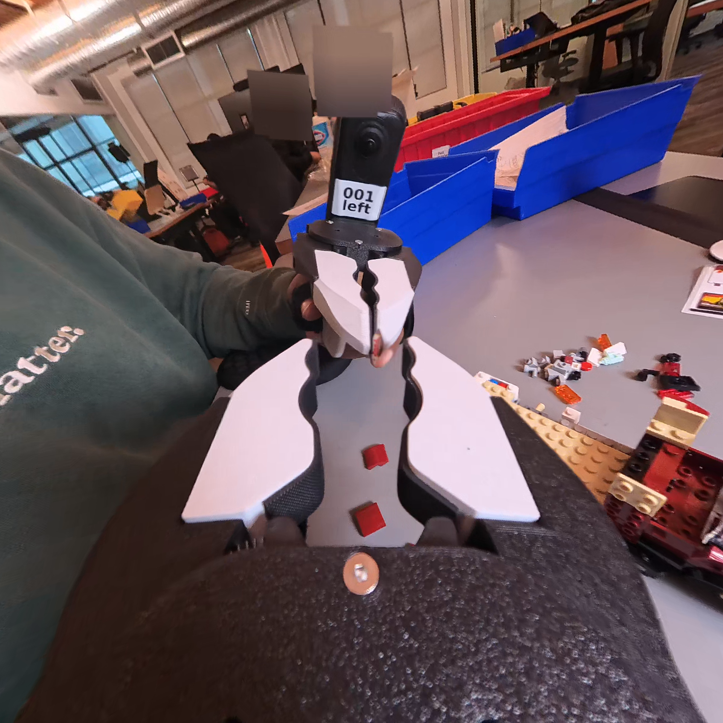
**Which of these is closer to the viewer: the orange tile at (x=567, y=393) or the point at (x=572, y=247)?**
the orange tile at (x=567, y=393)

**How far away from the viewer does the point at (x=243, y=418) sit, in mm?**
85mm

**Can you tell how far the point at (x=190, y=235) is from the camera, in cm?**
376.8cm

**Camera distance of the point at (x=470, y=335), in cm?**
31.6cm

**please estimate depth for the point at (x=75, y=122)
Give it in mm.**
4830mm

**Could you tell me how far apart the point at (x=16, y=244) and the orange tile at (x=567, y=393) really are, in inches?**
17.4in

